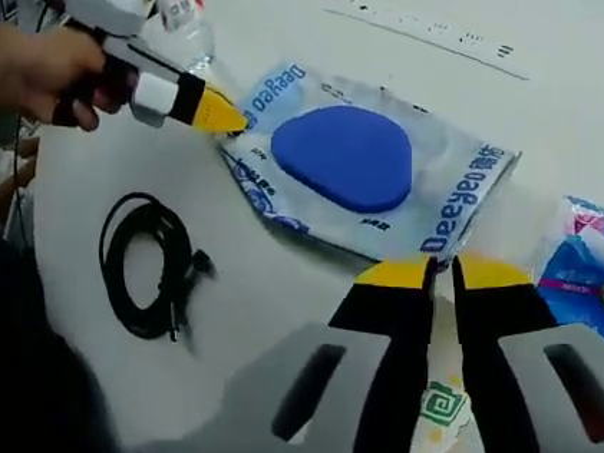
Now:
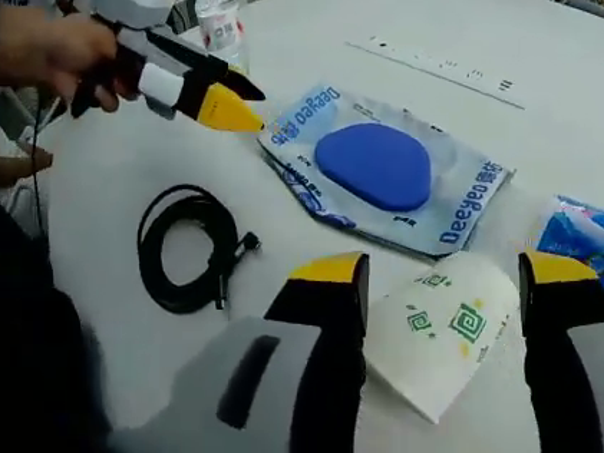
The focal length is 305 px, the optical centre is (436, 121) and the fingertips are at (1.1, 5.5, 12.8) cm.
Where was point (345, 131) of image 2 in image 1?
[308, 116]
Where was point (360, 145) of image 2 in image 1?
[327, 132]
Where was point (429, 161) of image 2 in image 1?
[410, 147]
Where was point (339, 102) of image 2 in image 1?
[304, 82]
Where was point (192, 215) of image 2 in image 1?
[148, 228]
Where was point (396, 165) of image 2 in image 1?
[369, 155]
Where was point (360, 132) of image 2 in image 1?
[328, 117]
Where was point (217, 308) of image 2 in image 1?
[172, 341]
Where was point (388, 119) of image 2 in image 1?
[361, 100]
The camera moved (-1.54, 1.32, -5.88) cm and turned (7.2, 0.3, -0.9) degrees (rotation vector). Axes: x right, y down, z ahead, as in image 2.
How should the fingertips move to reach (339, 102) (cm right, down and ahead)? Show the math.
In image 1: (304, 82)
Lens distortion: too large to triangulate
Estimated depth: about 32.0 cm
Right of the camera: about -10.6 cm
Down from the camera: about -2.1 cm
Offset = (right, down, depth) - fingertips = (-10.6, -2.1, 32.0) - (1.1, 5.5, 12.8) = (-11.7, -7.6, 19.2) cm
Would closing now pinch that exact spot? no
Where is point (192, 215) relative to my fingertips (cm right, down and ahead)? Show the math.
In image 1: (148, 228)
Lens distortion: too large to triangulate
Estimated depth: about 19.6 cm
Right of the camera: about -21.7 cm
Down from the camera: about 8.4 cm
Offset = (right, down, depth) - fingertips = (-21.7, 8.4, 19.6) - (1.1, 5.5, 12.8) = (-22.8, 2.9, 6.8) cm
Would closing now pinch that exact spot? no
